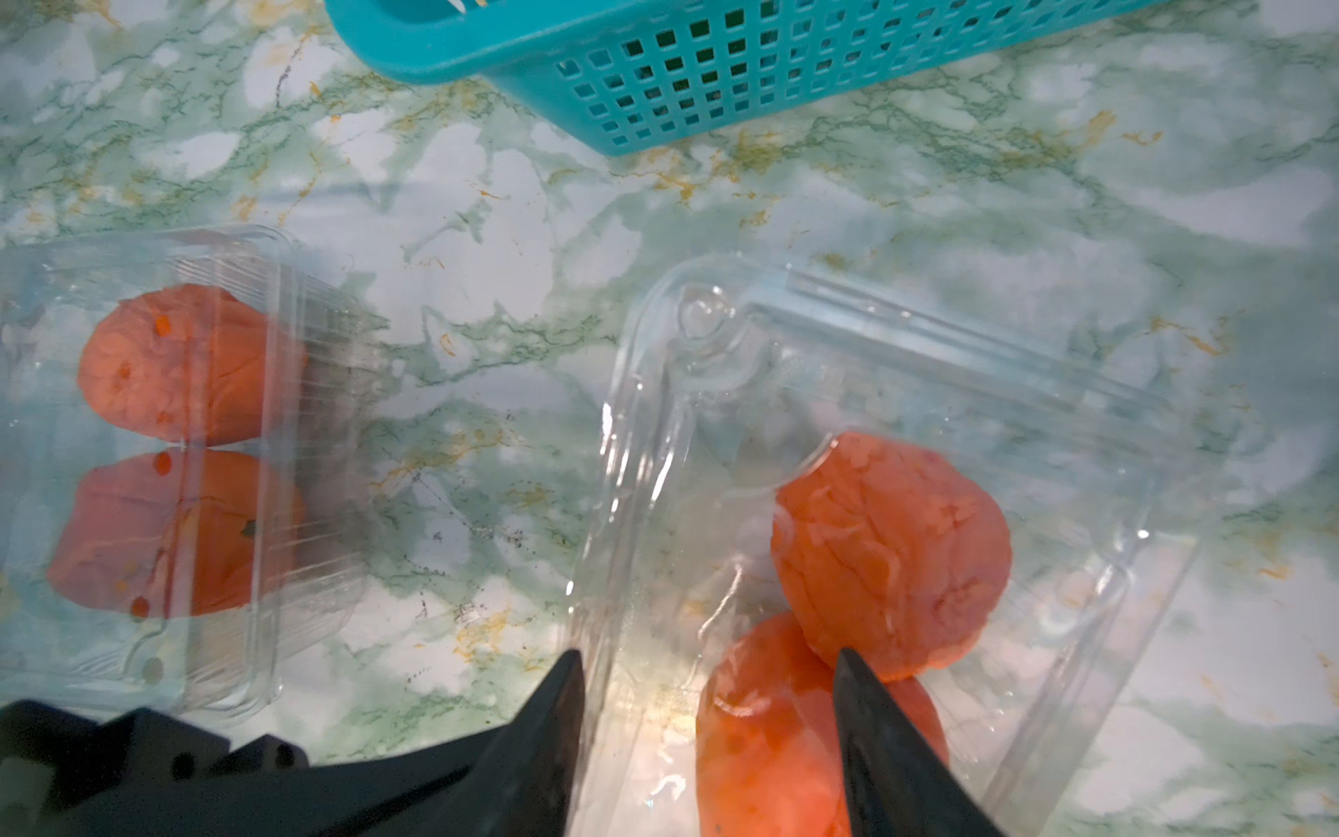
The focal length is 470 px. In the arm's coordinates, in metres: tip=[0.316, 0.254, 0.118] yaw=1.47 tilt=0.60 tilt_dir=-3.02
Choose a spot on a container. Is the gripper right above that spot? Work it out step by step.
Container: pixel (764, 358)
Where the gripper would land: (732, 567)
Error right in the image: about 0.014 m
Error up in the image: about 0.085 m
Image right, in the arm's axes = (cos(yaw), sin(yaw)) = (cos(1.47), sin(1.47)) = (0.101, 0.995)
Image up, in the arm's axes = (-sin(yaw), cos(yaw)) = (-0.995, 0.101)
Move = error right * image right + error up * image up = 0.014 * (0.101, 0.995) + 0.085 * (-0.995, 0.101) = (-0.083, 0.023) m
Target = tip + move = (0.316, 0.254) + (-0.083, 0.023) = (0.233, 0.277) m
Distance to move = sqrt((-0.083)^2 + 0.023^2) = 0.086 m
Lined up (within 0.02 m)? 0.086 >= 0.02, so no
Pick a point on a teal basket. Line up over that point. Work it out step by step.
Teal basket: pixel (639, 74)
Where the gripper would land: (732, 567)
Error right in the image: about -0.029 m
Error up in the image: about 0.166 m
Image right, in the arm's axes = (cos(yaw), sin(yaw)) = (cos(1.47), sin(1.47)) = (0.101, 0.995)
Image up, in the arm's axes = (-sin(yaw), cos(yaw)) = (-0.995, 0.101)
Move = error right * image right + error up * image up = -0.029 * (0.101, 0.995) + 0.166 * (-0.995, 0.101) = (-0.168, -0.012) m
Target = tip + move = (0.316, 0.254) + (-0.168, -0.012) = (0.148, 0.242) m
Distance to move = sqrt((-0.168)^2 + (-0.012)^2) = 0.168 m
Lined up already (within 0.02 m)? 0.168 >= 0.02, so no
